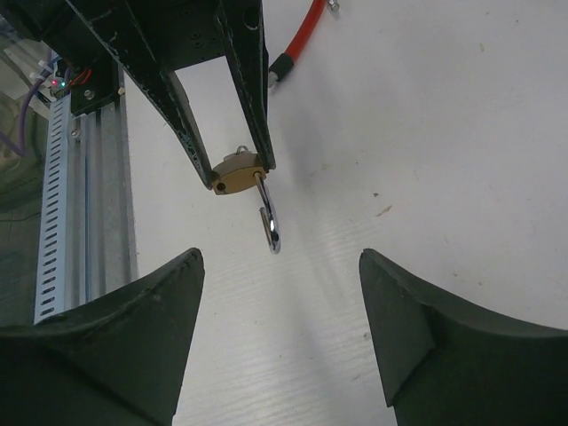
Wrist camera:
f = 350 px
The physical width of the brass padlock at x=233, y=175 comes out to 2.8 cm.
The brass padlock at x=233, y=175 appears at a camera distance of 18.8 cm.
